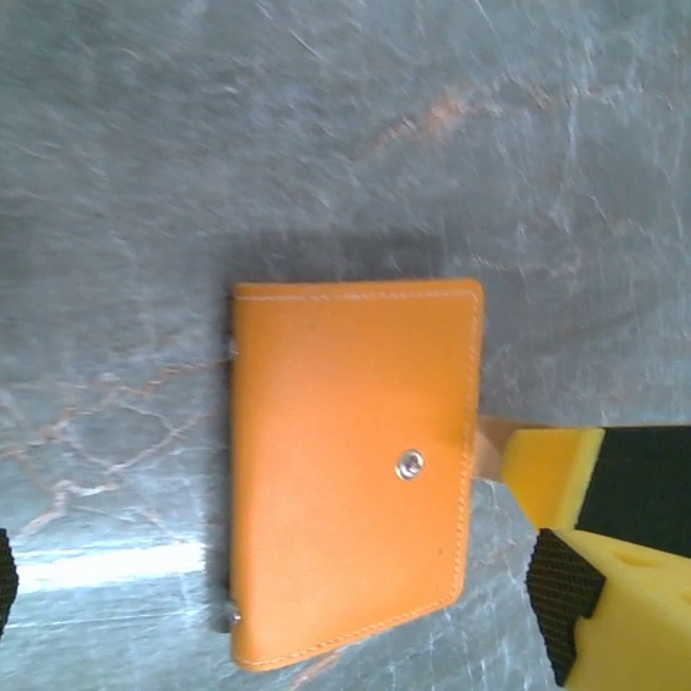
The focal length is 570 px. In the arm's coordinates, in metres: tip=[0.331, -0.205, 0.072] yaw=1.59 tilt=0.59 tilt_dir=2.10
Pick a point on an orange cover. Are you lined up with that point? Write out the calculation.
Orange cover: at (354, 375)
Where the gripper would land: (154, 449)
Error right in the picture ~ 0.050 m
Error up in the picture ~ 0.017 m
Picture right, in the arm's axes = (cos(yaw), sin(yaw)) = (cos(1.59), sin(1.59)) = (-0.019, 1.000)
Picture up, in the arm's axes = (-sin(yaw), cos(yaw)) = (-1.000, -0.019)
Move = error right * picture right + error up * picture up = 0.050 * (-0.019, 1.000) + 0.017 * (-1.000, -0.019) = (-0.018, 0.050) m
New position = tip + move = (0.331, -0.205) + (-0.018, 0.050) = (0.313, -0.155) m
Distance to move = sqrt((-0.018)**2 + 0.050**2) = 0.053 m
Lined up (within 0.02 m)? 0.053 >= 0.02, so no
